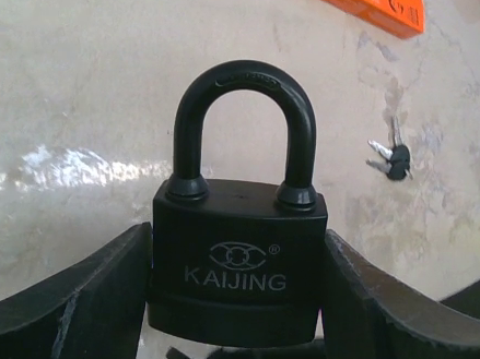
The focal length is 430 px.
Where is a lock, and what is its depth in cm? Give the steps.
Pixel: (240, 246)
Opposite edges: (228, 344), (253, 61)
Size in pixels = sqrt((253 - 228)**2 + (344 - 61)**2) = 284 px
Physical size ~ 8.3 cm
Depth = focal length * physical size / size in pixels = 430 * 8.3 / 284 = 12.6 cm
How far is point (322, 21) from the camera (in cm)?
39.2
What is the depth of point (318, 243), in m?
0.126
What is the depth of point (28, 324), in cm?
6.9
